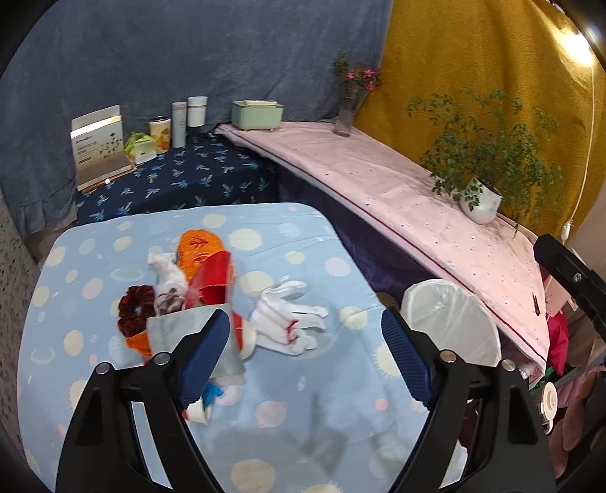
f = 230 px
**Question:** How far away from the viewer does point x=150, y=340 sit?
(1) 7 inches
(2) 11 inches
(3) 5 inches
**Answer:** 1

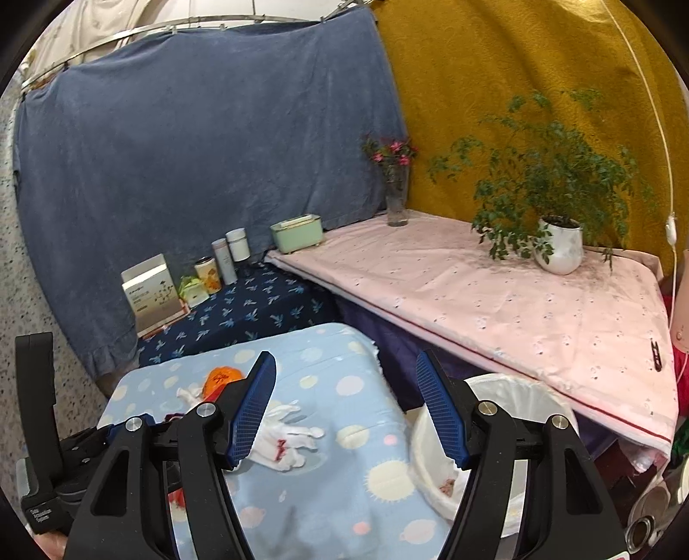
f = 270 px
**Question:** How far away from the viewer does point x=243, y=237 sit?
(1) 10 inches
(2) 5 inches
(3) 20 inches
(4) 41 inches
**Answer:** 4

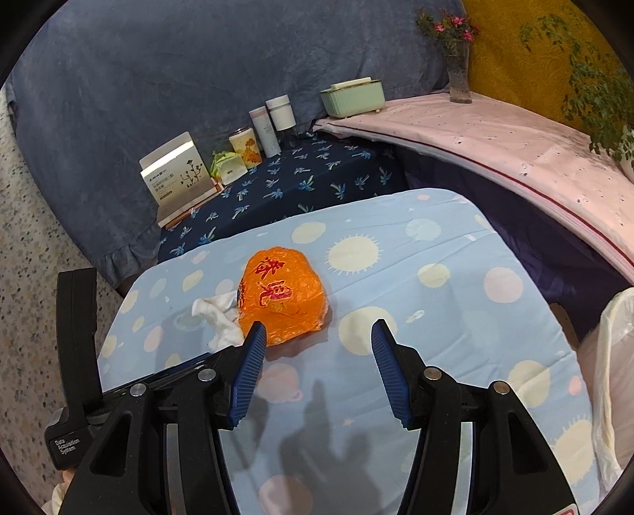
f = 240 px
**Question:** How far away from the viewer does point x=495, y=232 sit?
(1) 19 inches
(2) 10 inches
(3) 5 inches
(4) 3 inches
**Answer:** 2

